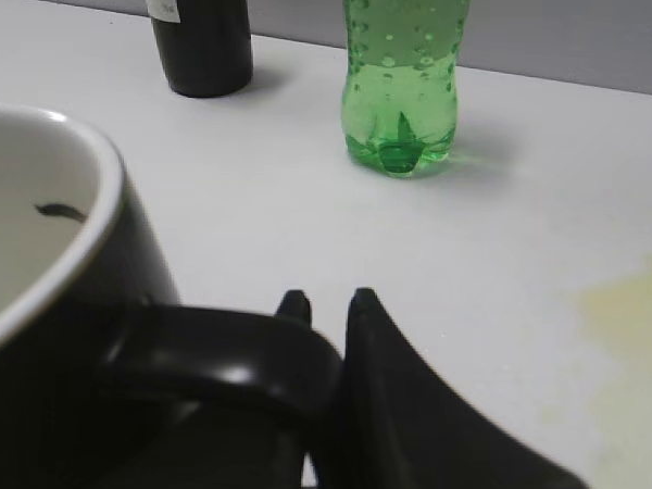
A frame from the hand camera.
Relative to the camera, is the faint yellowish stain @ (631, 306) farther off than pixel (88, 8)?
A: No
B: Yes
A: No

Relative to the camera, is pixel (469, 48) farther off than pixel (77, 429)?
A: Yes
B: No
A: Yes

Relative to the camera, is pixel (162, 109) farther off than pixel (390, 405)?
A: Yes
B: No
A: Yes

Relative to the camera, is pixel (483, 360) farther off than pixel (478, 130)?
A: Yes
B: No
B: No

